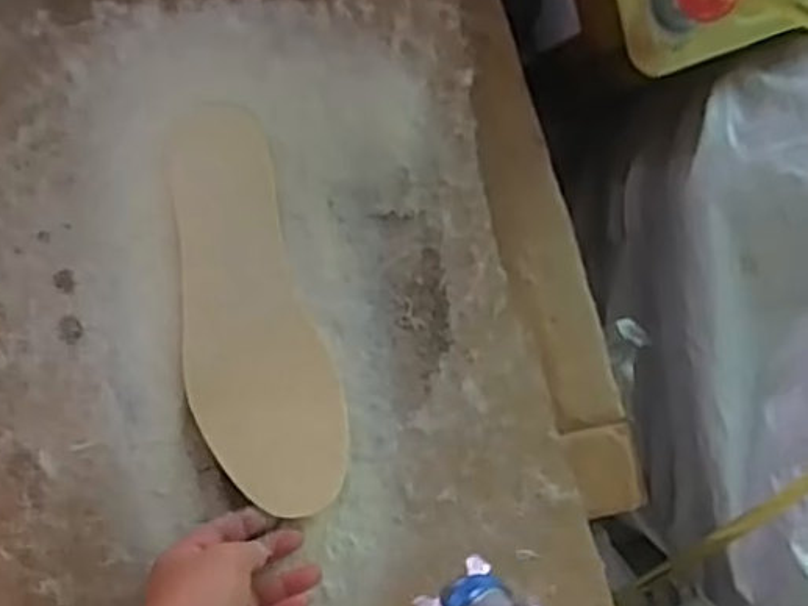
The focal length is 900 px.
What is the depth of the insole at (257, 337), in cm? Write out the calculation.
Endpoints: (182, 119), (304, 519)
Physical size ≈ 26.6 cm
Size in pixels = √((304 − 182)² + (519 − 119)²) = 418 px
Distance = focal length × physical size ÷ size in pixels = 900 × 26.6 ÷ 418 = 57.3 cm
